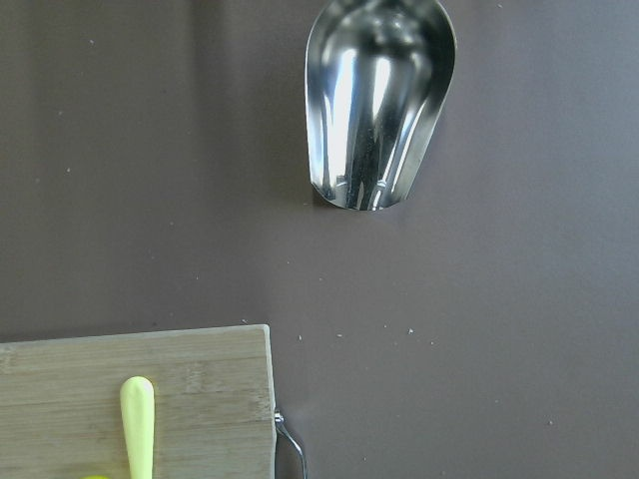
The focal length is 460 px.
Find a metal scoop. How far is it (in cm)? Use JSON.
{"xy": [380, 55], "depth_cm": 30.9}
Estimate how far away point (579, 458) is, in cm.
33.3
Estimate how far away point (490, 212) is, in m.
0.334
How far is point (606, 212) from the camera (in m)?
0.333
